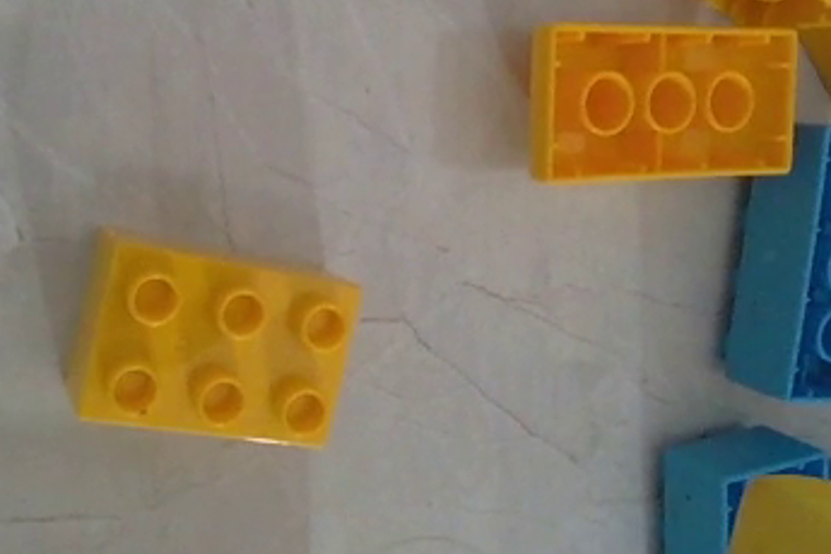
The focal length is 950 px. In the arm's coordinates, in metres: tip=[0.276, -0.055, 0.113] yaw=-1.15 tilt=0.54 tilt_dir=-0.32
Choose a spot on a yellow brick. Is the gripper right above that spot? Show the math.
Yellow brick: at (205, 345)
Going straight down, the gripper lands at: (136, 349)
Gap right in the image ≈ 0.013 m
Gap up in the image ≈ 0.000 m
Image right, in the arm's axes = (cos(yaw), sin(yaw)) = (cos(-1.15), sin(-1.15)) = (0.408, -0.913)
Image up, in the arm's axes = (-sin(yaw), cos(yaw)) = (0.913, 0.408)
Move = gap right × image right + gap up × image up = 0.013 × (0.408, -0.913) + 0.000 × (0.913, 0.408) = (0.005, -0.012) m
New position = tip + move = (0.276, -0.055) + (0.005, -0.012) = (0.281, -0.067) m
Length of the move = √(0.005² + (-0.012)²) = 0.013 m
Lined up (within 0.02 m)? 0.013 < 0.02, so yes
